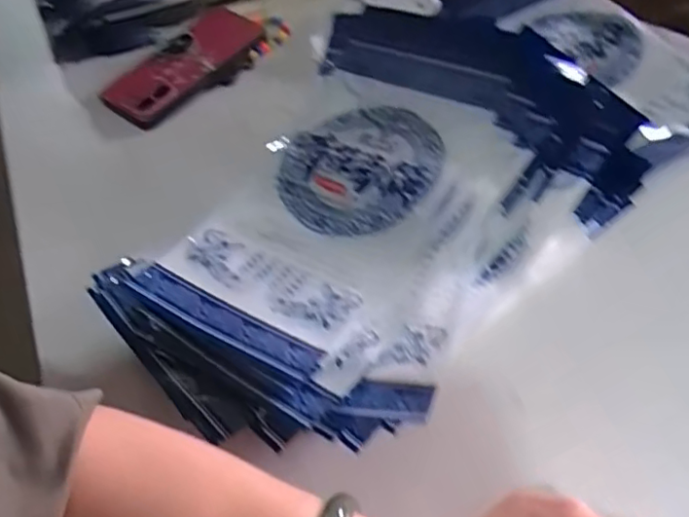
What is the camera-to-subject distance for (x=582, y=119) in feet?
1.499

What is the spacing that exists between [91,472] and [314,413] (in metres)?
0.117

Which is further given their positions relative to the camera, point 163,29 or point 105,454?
point 163,29

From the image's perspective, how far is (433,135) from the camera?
0.462 m

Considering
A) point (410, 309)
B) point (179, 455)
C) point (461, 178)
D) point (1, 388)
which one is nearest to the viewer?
point (1, 388)

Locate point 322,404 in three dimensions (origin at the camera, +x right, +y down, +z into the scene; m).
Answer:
(-0.012, 0.083, 0.341)

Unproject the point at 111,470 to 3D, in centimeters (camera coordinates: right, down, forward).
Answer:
(-10.5, 9.6, 27.6)

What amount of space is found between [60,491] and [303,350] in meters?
0.147

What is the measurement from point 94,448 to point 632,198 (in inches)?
17.25

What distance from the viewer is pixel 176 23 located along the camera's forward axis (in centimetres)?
64.5

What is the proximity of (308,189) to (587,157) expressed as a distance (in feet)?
0.671

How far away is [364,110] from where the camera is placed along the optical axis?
1.615 ft

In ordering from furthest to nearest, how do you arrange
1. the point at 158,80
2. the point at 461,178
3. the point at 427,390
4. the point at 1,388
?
1. the point at 158,80
2. the point at 461,178
3. the point at 427,390
4. the point at 1,388

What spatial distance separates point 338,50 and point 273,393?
318 millimetres

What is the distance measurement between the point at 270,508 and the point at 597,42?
22.14 inches

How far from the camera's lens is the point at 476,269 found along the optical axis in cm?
41.4

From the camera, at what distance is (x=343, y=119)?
1.616 feet

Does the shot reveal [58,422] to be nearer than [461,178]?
Yes

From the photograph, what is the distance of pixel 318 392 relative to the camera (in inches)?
13.60

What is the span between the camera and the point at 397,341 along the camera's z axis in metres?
0.378

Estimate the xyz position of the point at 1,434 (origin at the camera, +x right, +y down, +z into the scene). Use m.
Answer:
(-0.143, 0.074, 0.259)

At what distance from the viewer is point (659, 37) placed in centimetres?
61.3

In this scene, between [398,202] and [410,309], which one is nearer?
[410,309]
